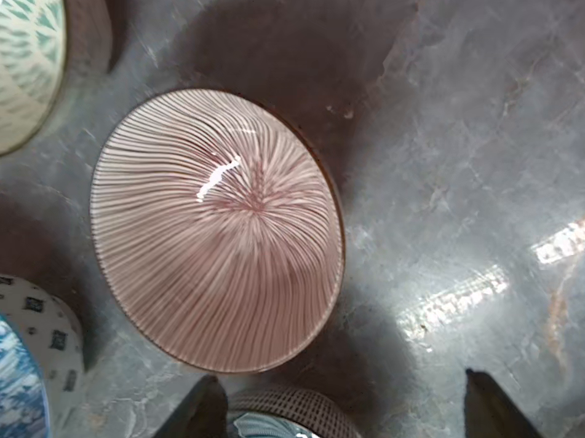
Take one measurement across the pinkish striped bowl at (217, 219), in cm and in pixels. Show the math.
Physical size ≈ 11.4 cm
Opposite edges: (134, 109), (299, 351)
Size in the image = √((299 - 134)² + (351 - 109)²) = 293 px
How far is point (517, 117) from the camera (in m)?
0.190
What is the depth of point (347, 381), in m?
0.233
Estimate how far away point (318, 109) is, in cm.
21.2
